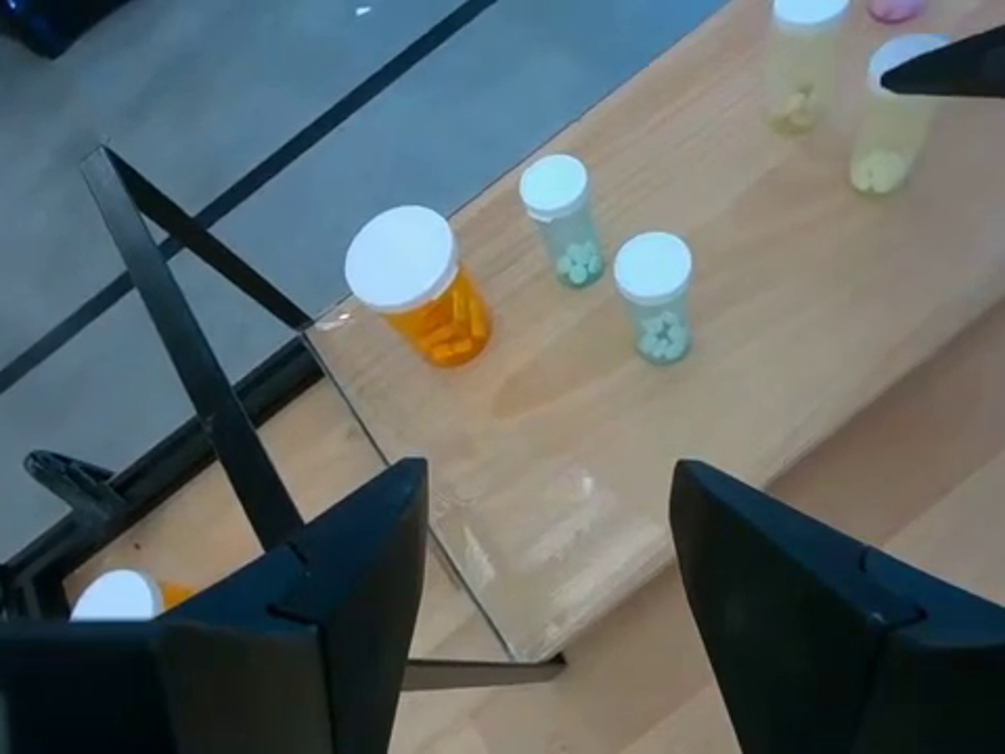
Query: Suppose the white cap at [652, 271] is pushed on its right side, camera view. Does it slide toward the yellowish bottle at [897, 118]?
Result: no
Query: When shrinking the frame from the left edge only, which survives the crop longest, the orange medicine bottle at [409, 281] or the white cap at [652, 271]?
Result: the white cap
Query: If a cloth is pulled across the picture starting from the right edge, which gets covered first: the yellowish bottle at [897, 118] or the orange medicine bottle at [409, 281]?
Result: the yellowish bottle
